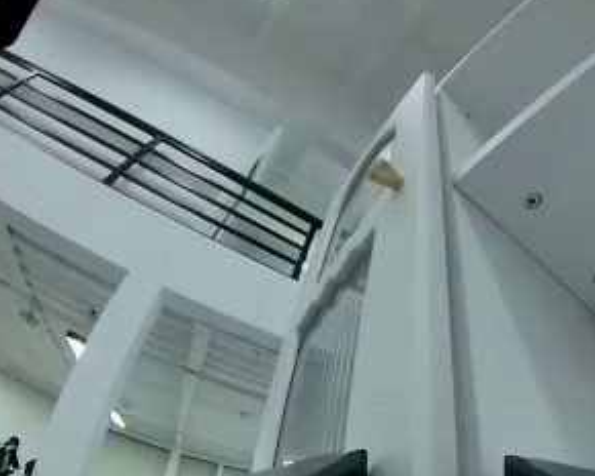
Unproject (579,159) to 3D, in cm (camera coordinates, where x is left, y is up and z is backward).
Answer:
(-18.0, 6.7, -15.4)

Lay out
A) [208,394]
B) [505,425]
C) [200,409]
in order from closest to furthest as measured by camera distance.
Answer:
[505,425]
[208,394]
[200,409]

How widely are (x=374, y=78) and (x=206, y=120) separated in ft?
6.207

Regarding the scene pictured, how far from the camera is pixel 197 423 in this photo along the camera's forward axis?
4.133m

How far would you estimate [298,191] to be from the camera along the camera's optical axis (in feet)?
13.523

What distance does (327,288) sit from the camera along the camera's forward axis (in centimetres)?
25.6

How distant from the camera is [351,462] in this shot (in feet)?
0.261

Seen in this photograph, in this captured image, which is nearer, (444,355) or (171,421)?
(444,355)

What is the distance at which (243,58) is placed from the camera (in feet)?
11.547

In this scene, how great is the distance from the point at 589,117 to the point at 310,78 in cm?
389.6

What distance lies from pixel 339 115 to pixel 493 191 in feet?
12.724

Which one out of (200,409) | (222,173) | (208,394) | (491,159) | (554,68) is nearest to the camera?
(491,159)

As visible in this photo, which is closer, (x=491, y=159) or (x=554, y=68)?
(x=491, y=159)

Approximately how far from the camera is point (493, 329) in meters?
0.112

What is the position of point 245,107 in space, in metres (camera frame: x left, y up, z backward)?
(0.645, 1.468, -3.761)

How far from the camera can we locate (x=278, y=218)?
9.066 feet

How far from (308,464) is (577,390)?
0.494 feet

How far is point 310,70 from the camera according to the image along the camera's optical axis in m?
3.579

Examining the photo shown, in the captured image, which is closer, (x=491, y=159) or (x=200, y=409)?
(x=491, y=159)

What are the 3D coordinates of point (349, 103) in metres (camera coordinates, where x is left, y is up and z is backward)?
(-0.536, 1.625, -3.760)

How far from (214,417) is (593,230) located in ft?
14.818

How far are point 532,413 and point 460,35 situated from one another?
383.2cm

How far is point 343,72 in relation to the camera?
11.502 feet
